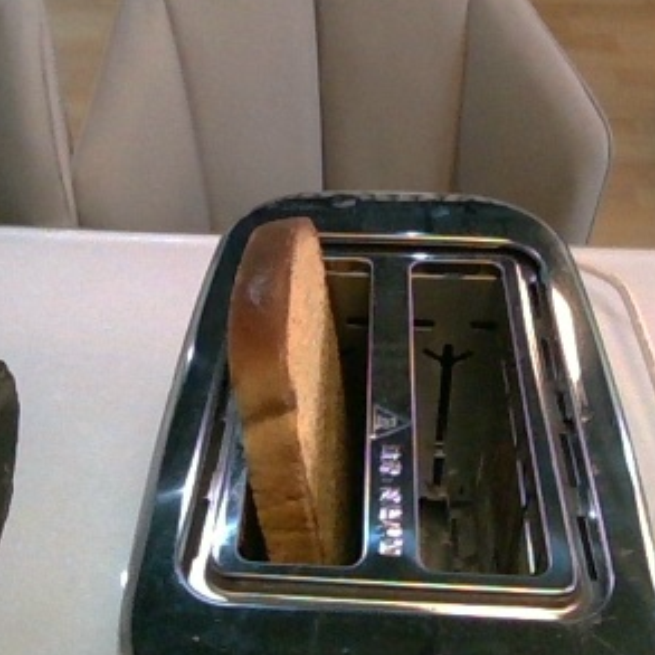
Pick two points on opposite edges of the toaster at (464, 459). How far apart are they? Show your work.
Physical size ≈ 15.5 cm
Edges: (153, 459), (633, 459)
Size in the image = 633 - 153 = 480 px
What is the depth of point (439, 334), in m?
0.391
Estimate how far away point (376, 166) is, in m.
0.925
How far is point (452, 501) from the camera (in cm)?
45.1
